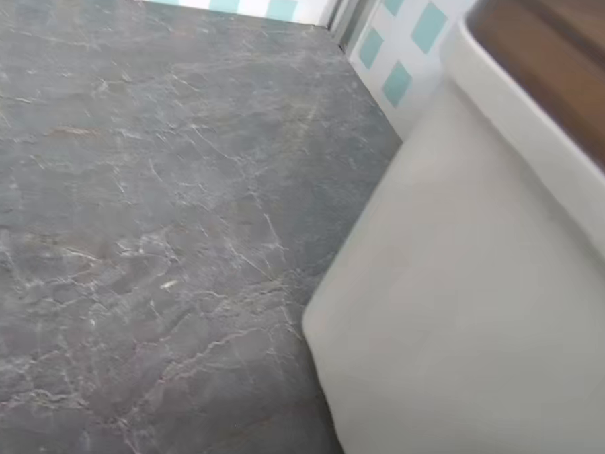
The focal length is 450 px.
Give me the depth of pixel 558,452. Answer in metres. 0.109
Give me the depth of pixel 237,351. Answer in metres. 0.197
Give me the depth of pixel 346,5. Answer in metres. 0.487
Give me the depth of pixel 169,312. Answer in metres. 0.194
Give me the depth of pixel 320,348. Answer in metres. 0.196
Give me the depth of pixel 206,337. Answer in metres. 0.195
